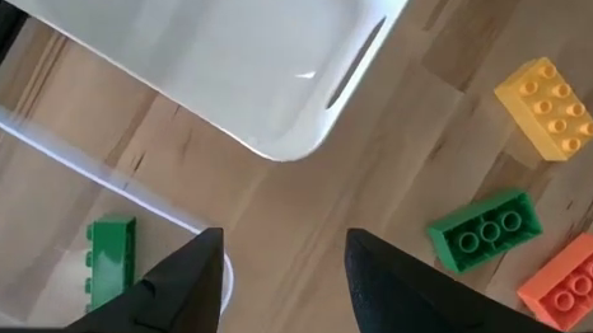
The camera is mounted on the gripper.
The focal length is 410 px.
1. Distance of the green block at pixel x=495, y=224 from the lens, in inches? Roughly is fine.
11 inches.
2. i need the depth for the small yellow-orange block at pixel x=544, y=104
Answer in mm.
268 millimeters.
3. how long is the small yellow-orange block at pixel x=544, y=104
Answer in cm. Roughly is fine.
7 centimeters.
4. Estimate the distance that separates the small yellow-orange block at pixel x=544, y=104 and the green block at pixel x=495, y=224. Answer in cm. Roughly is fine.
8 centimeters.
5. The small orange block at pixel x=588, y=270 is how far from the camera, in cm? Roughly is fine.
28 centimeters.
